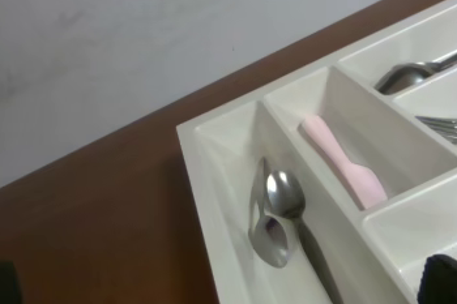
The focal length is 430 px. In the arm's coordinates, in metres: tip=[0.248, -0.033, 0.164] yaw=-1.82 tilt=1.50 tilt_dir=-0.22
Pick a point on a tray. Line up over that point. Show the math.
Tray: at (221, 219)
Where the gripper would land: below the picture
Gap right in the picture ~ -0.049 m
Gap up in the picture ~ 0.160 m
Picture right, in the arm's axes = (cos(yaw), sin(yaw)) = (cos(-1.82), sin(-1.82)) = (-0.247, -0.969)
Picture up, in the arm's axes = (-sin(yaw), cos(yaw)) = (0.969, -0.247)
Move = gap right * picture right + gap up * picture up = -0.049 * (-0.247, -0.969) + 0.160 * (0.969, -0.247) = (0.167, 0.008) m
Target = tip + move = (0.248, -0.033) + (0.167, 0.008) = (0.415, -0.025) m
Length of the move = sqrt(0.167**2 + 0.008**2) = 0.167 m
Lined up already (within 0.02 m)? 0.167 >= 0.02, so no
